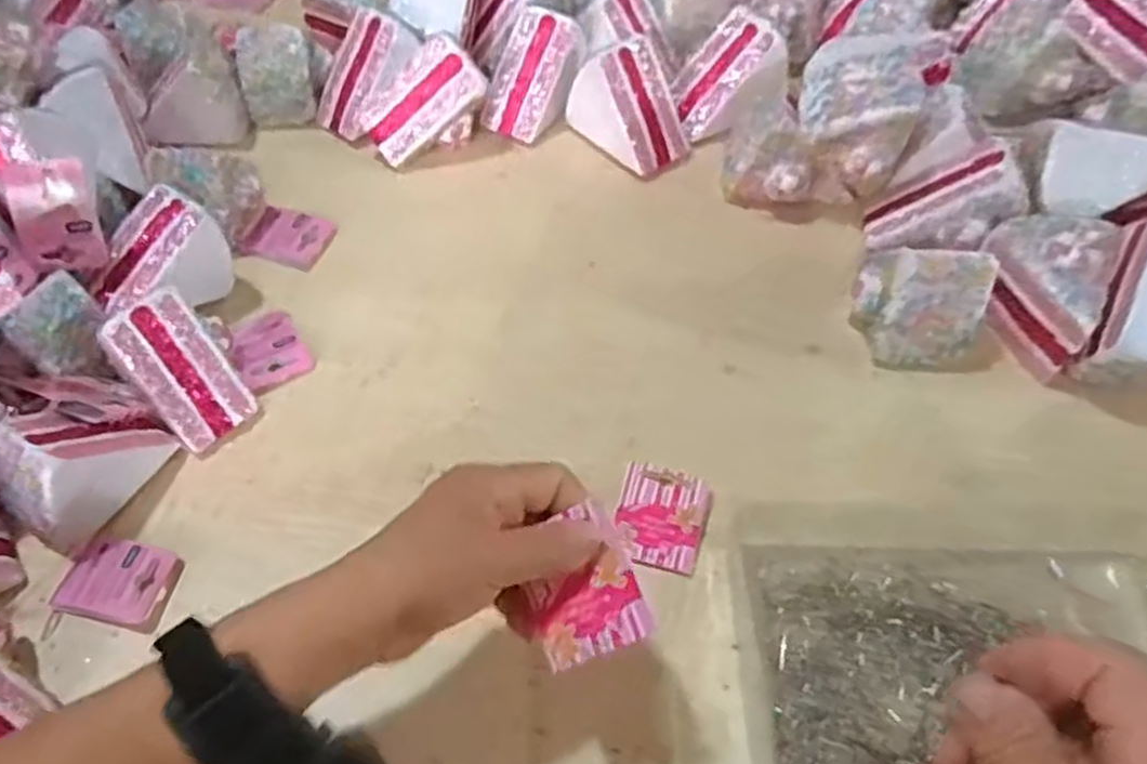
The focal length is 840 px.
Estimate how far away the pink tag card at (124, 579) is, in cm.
43.5
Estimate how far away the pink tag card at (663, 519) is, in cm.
45.7
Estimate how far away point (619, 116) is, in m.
0.568
